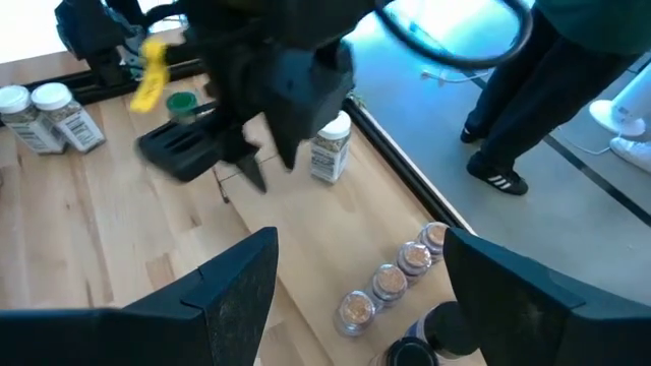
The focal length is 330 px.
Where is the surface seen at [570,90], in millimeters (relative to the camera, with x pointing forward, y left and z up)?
(1052, -769, 303)

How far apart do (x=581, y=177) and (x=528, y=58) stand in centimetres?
82.8

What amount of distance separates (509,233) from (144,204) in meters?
1.440

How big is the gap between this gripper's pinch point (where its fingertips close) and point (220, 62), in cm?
17.2

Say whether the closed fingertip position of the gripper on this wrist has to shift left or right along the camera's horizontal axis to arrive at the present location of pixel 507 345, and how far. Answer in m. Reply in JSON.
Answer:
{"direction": "right", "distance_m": 0.029}

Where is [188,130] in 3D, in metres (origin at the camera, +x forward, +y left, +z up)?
(0.227, 0.099, 0.037)

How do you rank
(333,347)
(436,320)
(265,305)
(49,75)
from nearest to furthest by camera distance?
(265,305) < (436,320) < (333,347) < (49,75)

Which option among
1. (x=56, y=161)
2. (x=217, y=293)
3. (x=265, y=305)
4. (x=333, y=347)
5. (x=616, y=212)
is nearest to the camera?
(x=217, y=293)

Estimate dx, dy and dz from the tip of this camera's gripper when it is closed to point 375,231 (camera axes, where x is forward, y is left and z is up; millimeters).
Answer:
(340, -49, -45)

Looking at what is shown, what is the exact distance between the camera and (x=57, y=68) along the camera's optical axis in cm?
64.4

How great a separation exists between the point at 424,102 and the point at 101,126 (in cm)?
169.5

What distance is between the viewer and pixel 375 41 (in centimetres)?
227.7

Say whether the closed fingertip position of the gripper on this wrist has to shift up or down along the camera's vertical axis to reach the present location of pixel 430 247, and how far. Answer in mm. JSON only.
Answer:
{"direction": "down", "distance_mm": 56}

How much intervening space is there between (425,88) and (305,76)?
1.944m

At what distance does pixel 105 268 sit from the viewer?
43.4 cm

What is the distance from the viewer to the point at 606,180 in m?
1.670

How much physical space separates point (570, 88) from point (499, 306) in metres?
1.258

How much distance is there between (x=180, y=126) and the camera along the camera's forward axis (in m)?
0.231

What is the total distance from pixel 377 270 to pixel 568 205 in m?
1.613

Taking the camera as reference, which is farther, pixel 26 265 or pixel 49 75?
pixel 49 75

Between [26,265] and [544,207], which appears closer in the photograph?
[26,265]

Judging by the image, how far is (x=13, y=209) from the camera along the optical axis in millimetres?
471

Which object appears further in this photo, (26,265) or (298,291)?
(26,265)

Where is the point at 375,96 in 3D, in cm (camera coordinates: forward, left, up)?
(192.7, -25.6, 52.0)

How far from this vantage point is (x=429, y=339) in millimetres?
287

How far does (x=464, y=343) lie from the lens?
0.271 metres

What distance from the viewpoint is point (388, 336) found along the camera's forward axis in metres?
0.373
